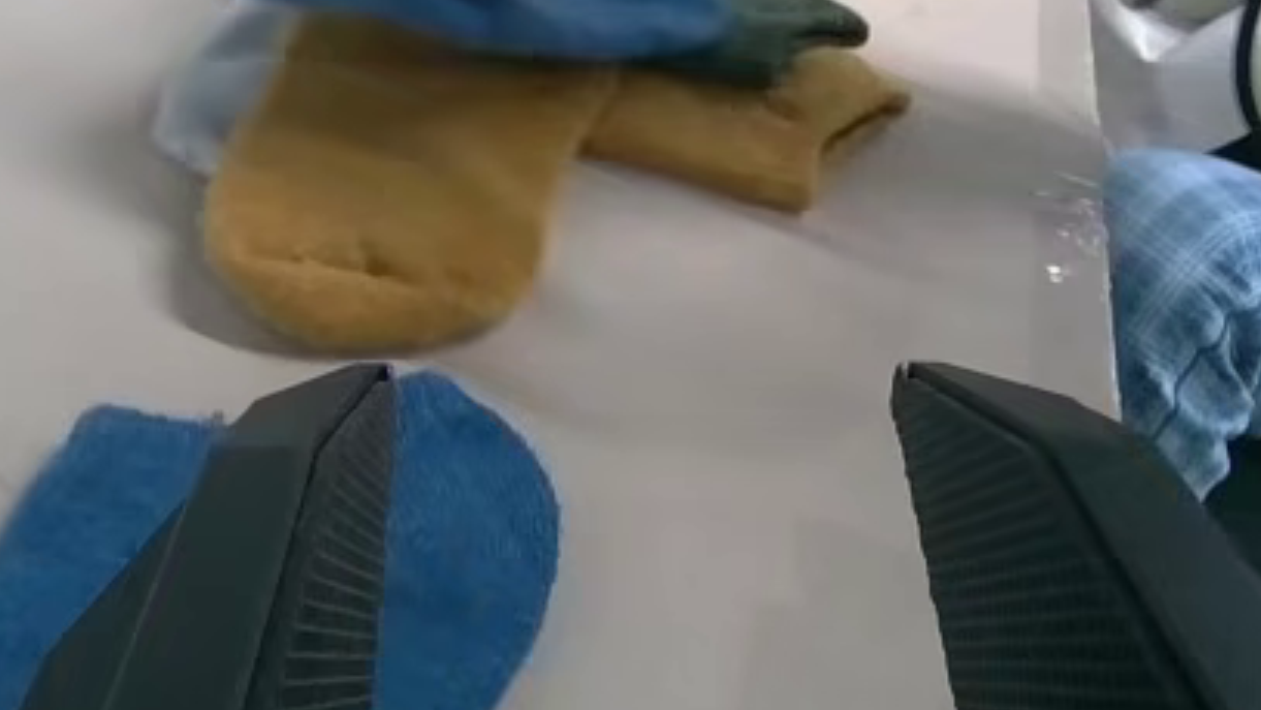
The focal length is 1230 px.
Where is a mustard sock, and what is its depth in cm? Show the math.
Location: (385, 193)
Edge pixels: (246, 120), (544, 244)
Span in pixels = √((544 − 246)² + (244 − 120)²) = 323 px
Physical span ≈ 7.1 cm
Distance from the camera = focal length × physical span ÷ span in pixels = 1230 × 7.1 ÷ 323 = 27.0 cm
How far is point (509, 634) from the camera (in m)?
0.20
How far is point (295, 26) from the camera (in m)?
0.30
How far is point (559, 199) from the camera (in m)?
0.30
